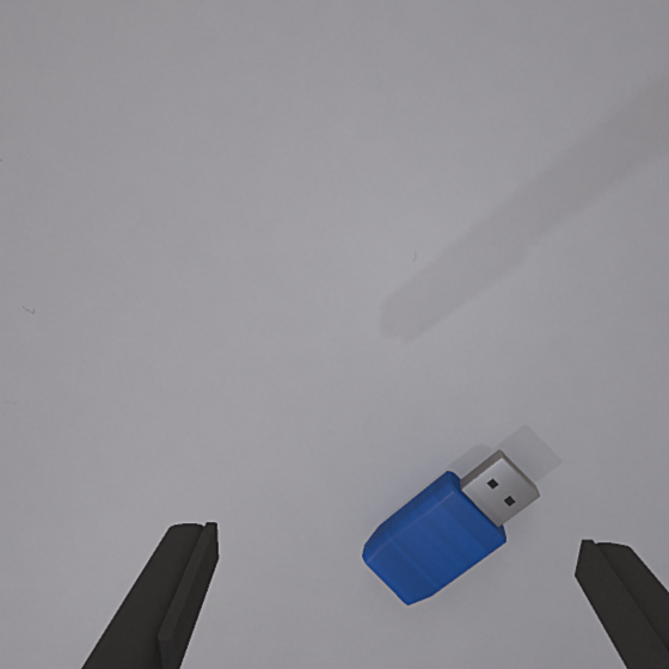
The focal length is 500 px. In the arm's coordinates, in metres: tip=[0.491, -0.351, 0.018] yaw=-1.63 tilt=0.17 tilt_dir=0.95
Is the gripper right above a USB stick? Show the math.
USB stick: at (448, 528)
Where the gripper would land: (404, 464)
Error right in the image ≈ 0.011 m
Error up in the image ≈ -0.009 m
Image right, in the arm's axes = (cos(yaw), sin(yaw)) = (cos(-1.63), sin(-1.63)) = (-0.059, -0.998)
Image up, in the arm's axes = (-sin(yaw), cos(yaw)) = (0.998, -0.059)
Move = error right * image right + error up * image up = 0.011 * (-0.059, -0.998) + (-0.009) * (0.998, -0.059) = (-0.010, -0.010) m
Target = tip + move = (0.491, -0.351) + (-0.010, -0.010) = (0.481, -0.361) m
Distance to move = sqrt((-0.010)^2 + (-0.010)^2) = 0.014 m
Lined up (within 0.02 m)? 0.014 < 0.02, so yes
